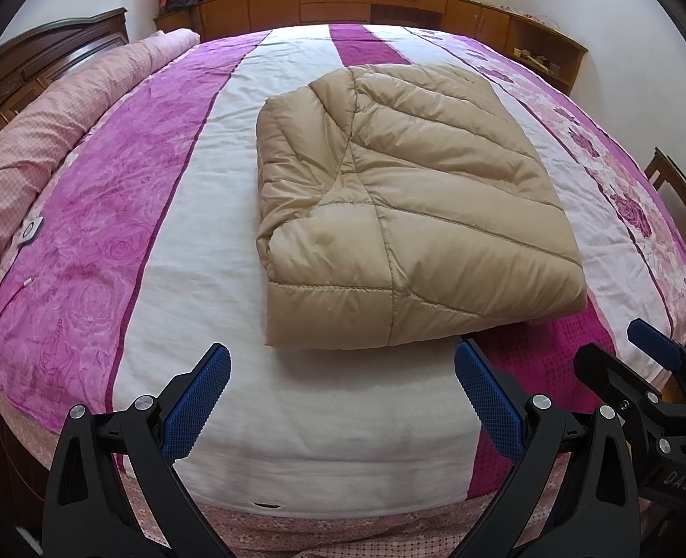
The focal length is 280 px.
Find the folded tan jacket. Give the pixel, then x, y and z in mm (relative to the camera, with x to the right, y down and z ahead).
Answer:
(405, 206), at (36, -42, 153)

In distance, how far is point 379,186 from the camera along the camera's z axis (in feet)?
0.541

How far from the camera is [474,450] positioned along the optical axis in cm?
15.9

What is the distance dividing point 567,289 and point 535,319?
0.035m

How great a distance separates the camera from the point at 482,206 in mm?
151

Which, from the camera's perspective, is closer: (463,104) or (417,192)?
(417,192)

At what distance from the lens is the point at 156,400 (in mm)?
64

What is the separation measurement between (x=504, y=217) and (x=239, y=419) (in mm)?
223

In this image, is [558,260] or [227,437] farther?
[227,437]

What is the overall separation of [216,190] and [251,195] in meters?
0.051

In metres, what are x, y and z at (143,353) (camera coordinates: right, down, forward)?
(-0.171, 0.065, 0.186)

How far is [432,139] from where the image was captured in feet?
0.559

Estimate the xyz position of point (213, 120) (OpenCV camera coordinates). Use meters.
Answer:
(-0.229, -0.277, 0.388)

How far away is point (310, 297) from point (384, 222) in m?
0.058

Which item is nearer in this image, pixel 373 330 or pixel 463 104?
pixel 373 330

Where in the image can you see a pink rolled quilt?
(74, 116)

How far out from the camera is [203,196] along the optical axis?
287 millimetres

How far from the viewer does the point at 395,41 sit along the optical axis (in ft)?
2.390

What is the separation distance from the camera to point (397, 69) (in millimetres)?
198
